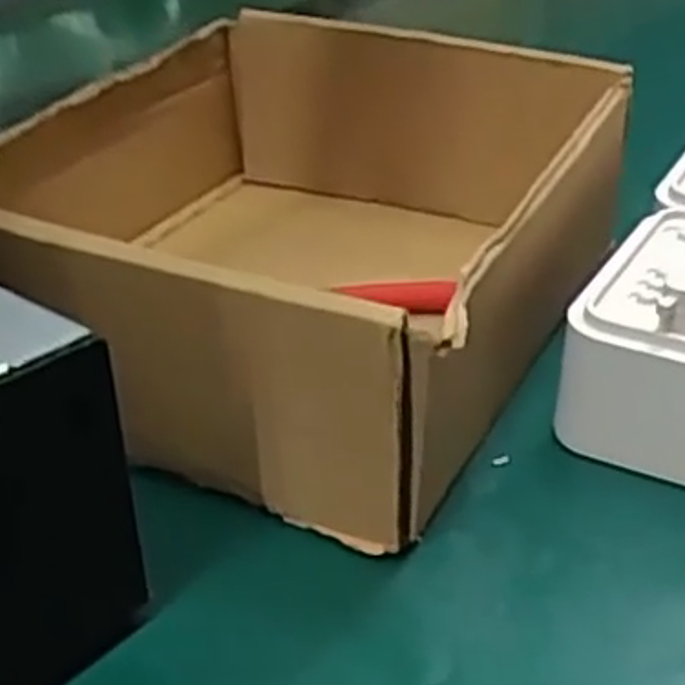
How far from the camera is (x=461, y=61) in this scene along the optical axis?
0.441 meters

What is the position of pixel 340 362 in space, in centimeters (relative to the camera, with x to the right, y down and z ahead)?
(0.0, 0.5, 26.1)

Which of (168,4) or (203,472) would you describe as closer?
(203,472)

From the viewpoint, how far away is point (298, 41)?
0.465 m

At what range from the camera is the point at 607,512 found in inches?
11.92

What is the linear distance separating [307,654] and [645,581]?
3.64 inches

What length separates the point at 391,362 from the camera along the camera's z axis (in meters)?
0.255

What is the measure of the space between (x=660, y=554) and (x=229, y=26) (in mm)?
288

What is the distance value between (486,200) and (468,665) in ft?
0.798

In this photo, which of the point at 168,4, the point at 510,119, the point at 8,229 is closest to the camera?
the point at 8,229

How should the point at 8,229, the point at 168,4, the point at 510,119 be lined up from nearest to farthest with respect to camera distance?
1. the point at 8,229
2. the point at 510,119
3. the point at 168,4

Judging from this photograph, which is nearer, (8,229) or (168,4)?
(8,229)

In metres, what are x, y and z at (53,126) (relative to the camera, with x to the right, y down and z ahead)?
(-0.094, -0.069, 0.390)

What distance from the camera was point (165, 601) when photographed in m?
0.272

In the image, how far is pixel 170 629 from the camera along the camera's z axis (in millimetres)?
265

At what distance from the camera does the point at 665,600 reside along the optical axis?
10.69 inches

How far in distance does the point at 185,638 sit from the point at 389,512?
2.35 inches

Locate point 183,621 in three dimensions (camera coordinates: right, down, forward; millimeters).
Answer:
(-39, 69, 267)

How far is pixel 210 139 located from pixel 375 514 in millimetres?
246

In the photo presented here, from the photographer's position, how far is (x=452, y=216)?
0.465 meters

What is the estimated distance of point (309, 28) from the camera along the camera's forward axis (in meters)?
0.459

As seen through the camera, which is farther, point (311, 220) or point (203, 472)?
point (311, 220)

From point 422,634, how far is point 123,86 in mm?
245
